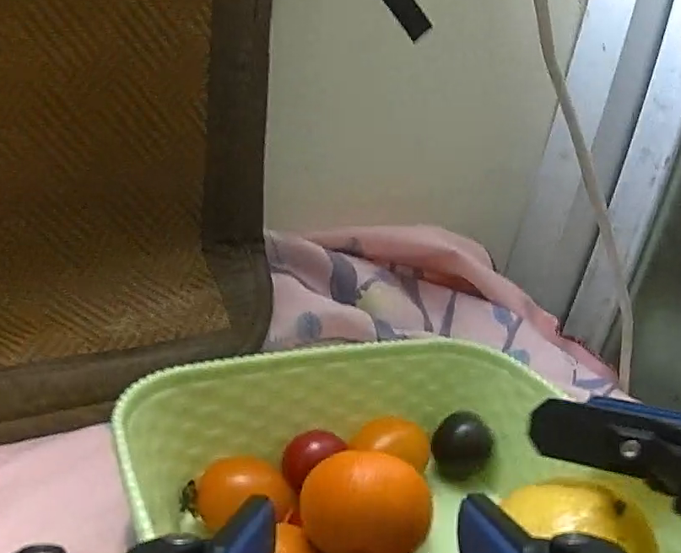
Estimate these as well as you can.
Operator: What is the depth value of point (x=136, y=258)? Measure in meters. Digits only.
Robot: 0.321
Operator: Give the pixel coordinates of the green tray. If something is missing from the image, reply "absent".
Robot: (x=159, y=406)
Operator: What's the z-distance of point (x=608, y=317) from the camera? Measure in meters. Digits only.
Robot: 0.501
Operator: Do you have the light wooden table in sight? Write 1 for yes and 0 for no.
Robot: 0
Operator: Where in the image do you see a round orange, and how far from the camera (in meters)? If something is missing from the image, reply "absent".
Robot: (x=365, y=507), 0.156 metres
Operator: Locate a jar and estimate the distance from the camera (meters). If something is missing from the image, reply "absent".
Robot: absent
